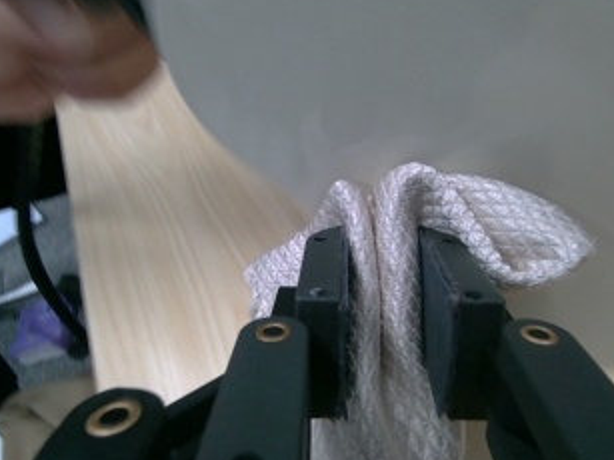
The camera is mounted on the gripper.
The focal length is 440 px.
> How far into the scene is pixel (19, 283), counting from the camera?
Close to 124.4 centimetres.
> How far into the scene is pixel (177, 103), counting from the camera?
Close to 38.8 centimetres.
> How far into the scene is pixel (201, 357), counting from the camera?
Close to 19.9 centimetres.
